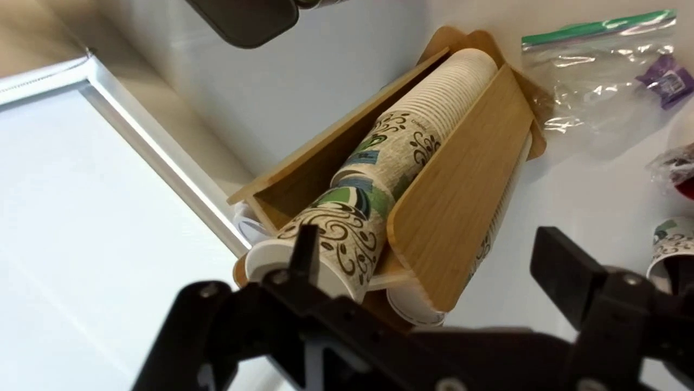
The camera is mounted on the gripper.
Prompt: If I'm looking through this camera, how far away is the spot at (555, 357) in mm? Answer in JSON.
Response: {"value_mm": 87}

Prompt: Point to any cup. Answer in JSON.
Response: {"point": [347, 228]}

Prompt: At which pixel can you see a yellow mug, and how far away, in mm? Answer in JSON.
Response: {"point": null, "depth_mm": null}

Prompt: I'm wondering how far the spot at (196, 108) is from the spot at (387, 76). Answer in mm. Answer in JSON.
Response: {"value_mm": 564}

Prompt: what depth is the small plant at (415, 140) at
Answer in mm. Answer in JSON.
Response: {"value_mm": null}

